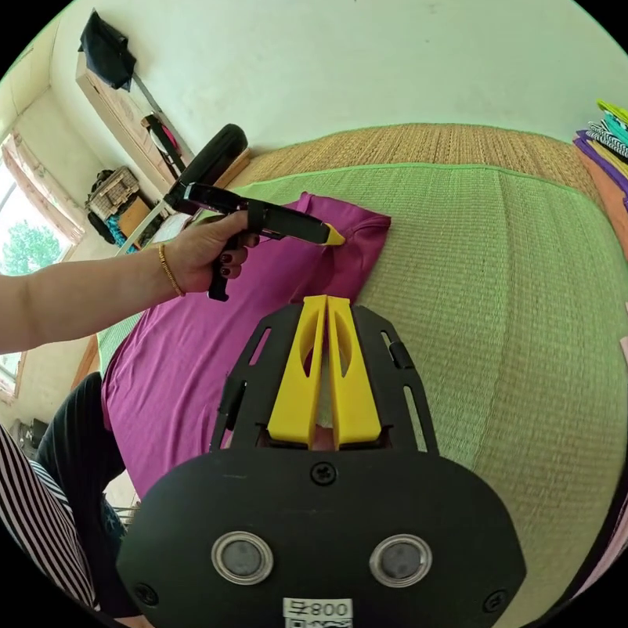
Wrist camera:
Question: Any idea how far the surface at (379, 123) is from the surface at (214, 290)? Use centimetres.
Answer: Around 59.3 centimeters

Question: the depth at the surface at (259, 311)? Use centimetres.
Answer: Around 26.4 centimeters

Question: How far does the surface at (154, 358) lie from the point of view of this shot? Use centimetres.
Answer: Around 31.2 centimeters

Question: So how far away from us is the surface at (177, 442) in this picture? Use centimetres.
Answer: Around 20.8 centimeters

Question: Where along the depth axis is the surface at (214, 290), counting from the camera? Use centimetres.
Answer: Around 22.7 centimeters

